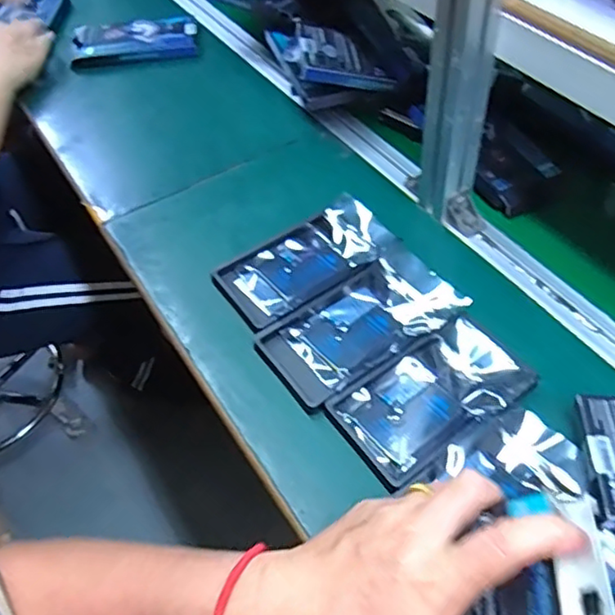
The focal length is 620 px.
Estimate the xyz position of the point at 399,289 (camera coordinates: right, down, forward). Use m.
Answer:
(0.086, -0.017, 0.575)

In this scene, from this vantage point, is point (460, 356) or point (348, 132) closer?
point (460, 356)

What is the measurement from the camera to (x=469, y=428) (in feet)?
1.591

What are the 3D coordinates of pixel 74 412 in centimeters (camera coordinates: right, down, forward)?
(-47.6, 21.4, 128.9)

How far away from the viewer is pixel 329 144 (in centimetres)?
74.4

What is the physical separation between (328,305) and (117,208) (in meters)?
0.280

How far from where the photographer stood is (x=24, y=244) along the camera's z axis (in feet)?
3.126

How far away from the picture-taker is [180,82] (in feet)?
2.891

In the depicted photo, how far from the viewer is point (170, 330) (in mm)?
586

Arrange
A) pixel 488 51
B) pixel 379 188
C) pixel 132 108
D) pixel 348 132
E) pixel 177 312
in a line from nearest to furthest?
pixel 488 51, pixel 177 312, pixel 379 188, pixel 348 132, pixel 132 108

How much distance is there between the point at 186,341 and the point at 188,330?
1.3 cm

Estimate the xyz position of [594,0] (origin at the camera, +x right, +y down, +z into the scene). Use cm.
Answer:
(22.9, -24.5, 47.5)

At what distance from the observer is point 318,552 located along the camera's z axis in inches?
12.06

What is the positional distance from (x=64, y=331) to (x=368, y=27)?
2.235 ft

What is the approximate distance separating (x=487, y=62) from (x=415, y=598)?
1.456 ft

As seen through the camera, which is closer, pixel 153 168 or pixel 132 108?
pixel 153 168

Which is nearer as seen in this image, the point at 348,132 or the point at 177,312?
the point at 177,312

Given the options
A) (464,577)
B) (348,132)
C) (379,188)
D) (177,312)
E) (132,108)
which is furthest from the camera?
(132,108)

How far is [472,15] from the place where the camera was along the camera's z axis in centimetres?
48.9

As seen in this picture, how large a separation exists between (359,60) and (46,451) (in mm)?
1033

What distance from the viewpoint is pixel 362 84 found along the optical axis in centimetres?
73.4

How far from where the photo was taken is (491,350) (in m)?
0.537

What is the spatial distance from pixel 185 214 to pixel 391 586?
0.490m
